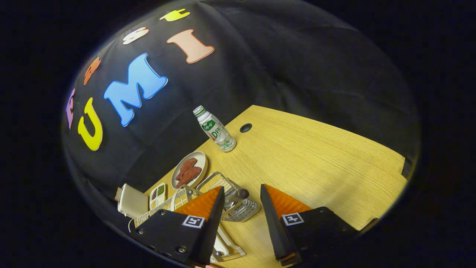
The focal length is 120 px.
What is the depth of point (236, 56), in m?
0.504
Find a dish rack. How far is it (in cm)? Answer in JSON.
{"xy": [178, 203], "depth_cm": 31.2}
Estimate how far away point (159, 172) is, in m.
0.545
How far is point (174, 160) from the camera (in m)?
0.562
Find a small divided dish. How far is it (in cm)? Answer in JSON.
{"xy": [157, 195], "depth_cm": 39.6}
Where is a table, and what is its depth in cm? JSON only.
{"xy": [316, 163], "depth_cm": 20.5}
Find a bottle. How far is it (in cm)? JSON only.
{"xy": [215, 128], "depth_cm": 34.3}
